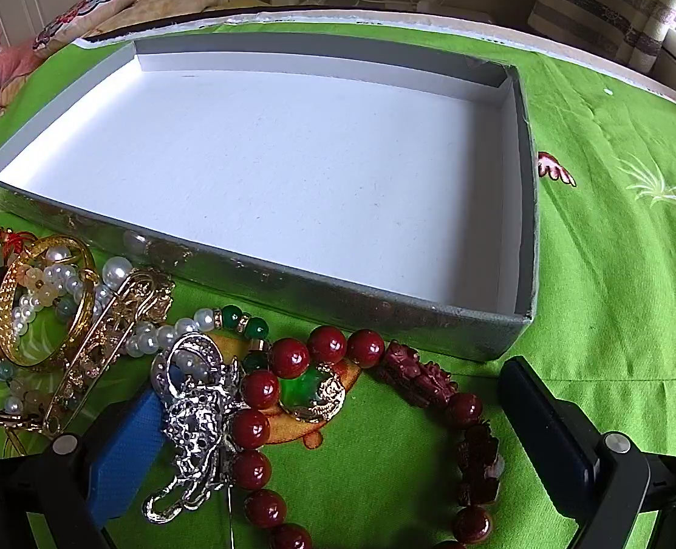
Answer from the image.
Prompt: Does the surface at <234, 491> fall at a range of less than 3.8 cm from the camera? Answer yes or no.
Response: No

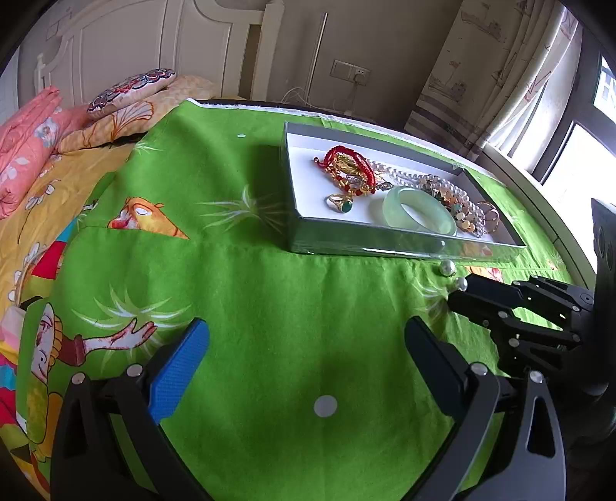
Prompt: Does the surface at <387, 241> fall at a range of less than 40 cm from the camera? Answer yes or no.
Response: Yes

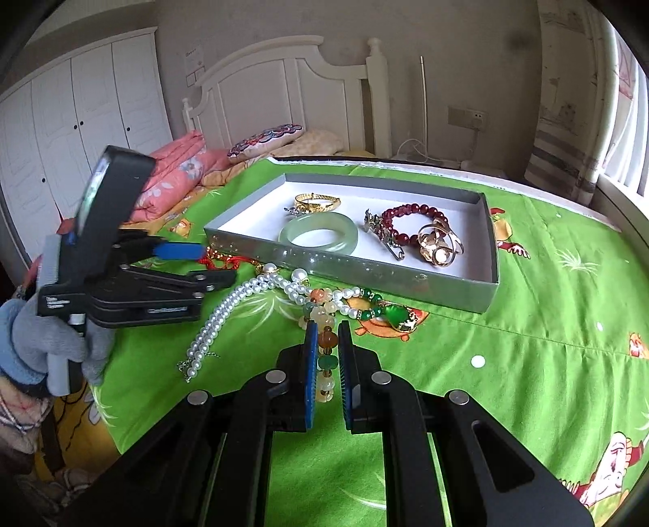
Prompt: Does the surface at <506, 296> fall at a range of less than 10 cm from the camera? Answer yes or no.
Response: No

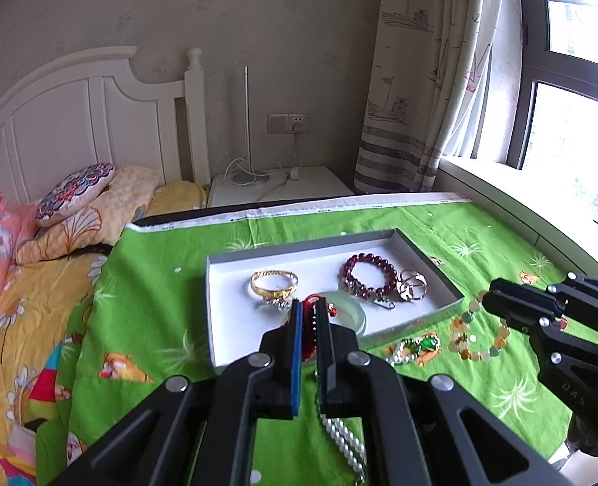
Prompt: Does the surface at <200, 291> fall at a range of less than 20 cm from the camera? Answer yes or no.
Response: No

